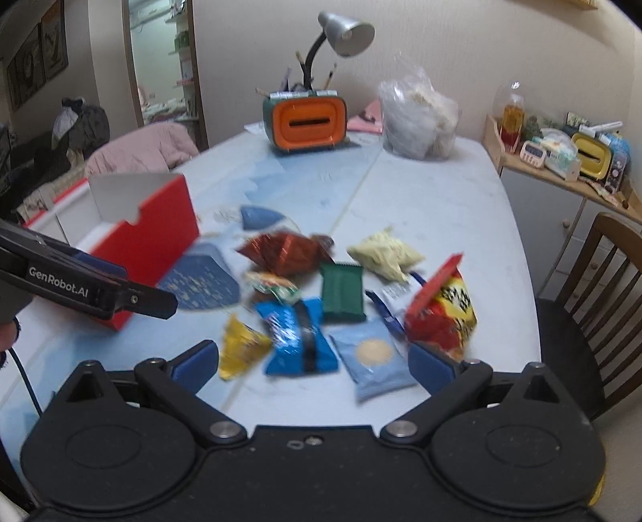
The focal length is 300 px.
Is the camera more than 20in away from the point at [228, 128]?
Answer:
Yes.
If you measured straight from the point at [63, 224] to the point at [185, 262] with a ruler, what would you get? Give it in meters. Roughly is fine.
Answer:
Roughly 0.29m in a straight line.
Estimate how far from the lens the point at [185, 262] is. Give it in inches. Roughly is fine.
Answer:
16in from the camera.
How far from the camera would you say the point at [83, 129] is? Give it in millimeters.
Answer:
I'd estimate 1352mm.
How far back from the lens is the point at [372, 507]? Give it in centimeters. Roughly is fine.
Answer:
About 4cm.
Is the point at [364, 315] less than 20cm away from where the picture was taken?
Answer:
No.
